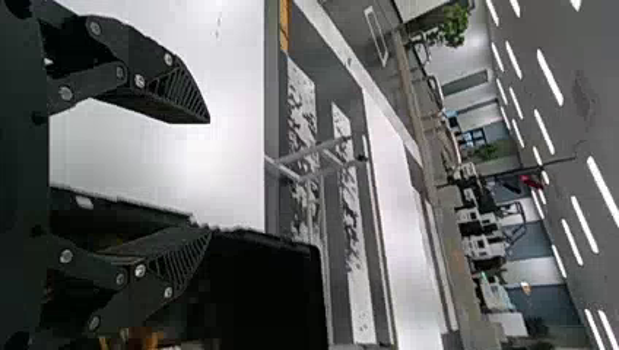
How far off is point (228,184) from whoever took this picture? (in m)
0.53 meters
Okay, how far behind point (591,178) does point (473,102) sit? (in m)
4.16 meters
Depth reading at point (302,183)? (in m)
2.22 meters
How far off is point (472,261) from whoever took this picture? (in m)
8.56 meters
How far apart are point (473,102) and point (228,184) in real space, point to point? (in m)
10.52 meters
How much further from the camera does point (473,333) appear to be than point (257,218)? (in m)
5.06 meters
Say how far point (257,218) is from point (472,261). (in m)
9.41 meters
